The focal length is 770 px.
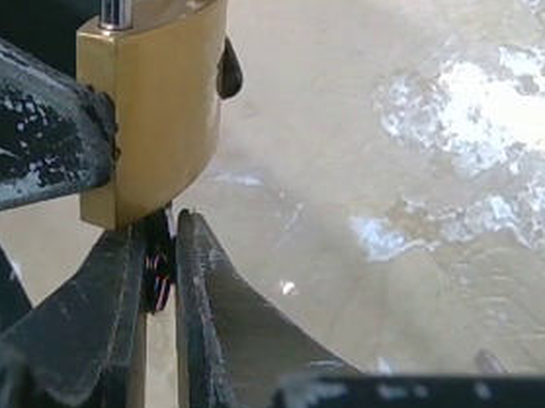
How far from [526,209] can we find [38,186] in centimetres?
19.1

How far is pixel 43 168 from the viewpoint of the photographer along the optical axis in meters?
0.109

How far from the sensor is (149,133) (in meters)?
0.116

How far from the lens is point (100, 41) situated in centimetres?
10.4

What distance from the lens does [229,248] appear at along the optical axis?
12.57 inches

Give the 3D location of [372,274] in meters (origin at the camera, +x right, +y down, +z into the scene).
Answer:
(0.034, 0.024, 0.283)

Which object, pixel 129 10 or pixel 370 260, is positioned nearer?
pixel 129 10

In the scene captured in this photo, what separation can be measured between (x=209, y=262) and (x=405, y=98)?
19.9 centimetres

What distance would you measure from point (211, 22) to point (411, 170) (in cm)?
17.4

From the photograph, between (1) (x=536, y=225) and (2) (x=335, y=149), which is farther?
(2) (x=335, y=149)

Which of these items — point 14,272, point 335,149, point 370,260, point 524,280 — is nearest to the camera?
point 524,280

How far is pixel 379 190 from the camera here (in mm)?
292

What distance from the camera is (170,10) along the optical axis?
0.381 feet

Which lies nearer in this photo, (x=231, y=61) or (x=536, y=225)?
(x=231, y=61)

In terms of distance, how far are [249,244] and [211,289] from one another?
0.212 metres

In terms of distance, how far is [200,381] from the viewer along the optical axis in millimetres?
75

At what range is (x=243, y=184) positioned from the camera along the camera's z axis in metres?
0.325

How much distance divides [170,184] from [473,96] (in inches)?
7.22

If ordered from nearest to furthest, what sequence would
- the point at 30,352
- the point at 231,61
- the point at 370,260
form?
the point at 30,352 < the point at 231,61 < the point at 370,260

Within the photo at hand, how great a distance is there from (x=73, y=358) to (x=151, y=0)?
6.2cm

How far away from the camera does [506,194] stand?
267 millimetres

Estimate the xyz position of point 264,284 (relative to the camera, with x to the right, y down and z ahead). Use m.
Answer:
(-0.004, 0.031, 0.306)

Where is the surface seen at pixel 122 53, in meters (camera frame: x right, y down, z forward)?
(-0.021, -0.021, 0.105)
